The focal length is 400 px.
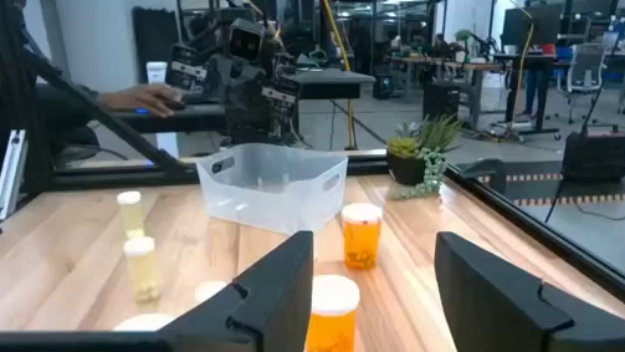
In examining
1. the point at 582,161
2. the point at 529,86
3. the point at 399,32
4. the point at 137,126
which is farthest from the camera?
the point at 399,32

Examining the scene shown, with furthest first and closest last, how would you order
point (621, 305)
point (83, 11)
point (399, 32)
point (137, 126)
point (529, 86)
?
1. point (399, 32)
2. point (83, 11)
3. point (529, 86)
4. point (137, 126)
5. point (621, 305)

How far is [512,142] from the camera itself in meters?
4.010

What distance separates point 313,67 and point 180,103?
0.569 metres

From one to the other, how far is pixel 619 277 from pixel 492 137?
3.994 m

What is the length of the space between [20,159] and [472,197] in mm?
721

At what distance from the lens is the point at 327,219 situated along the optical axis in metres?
0.570

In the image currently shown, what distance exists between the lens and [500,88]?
4370 millimetres

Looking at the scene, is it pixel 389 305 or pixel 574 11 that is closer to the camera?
pixel 389 305

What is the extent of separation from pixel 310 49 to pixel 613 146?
2761mm

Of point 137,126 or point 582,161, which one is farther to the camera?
point 582,161

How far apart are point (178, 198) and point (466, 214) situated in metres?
0.461

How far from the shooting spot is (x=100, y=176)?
72.7cm

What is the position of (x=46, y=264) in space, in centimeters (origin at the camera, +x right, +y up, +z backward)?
(-30.7, -10.2, -48.5)

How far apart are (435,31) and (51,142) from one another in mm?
4864

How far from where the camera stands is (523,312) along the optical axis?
6.2 centimetres

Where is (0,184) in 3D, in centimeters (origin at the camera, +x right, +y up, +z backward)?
(-46.2, -1.3, -62.7)

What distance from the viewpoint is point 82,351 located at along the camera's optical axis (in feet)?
0.115

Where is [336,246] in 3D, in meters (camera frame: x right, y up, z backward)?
(0.031, -0.090, -0.511)

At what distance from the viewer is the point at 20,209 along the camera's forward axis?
2.081 ft

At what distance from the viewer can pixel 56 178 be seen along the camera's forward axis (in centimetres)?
70.9

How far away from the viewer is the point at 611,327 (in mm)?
55

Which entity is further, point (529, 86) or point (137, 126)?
point (529, 86)
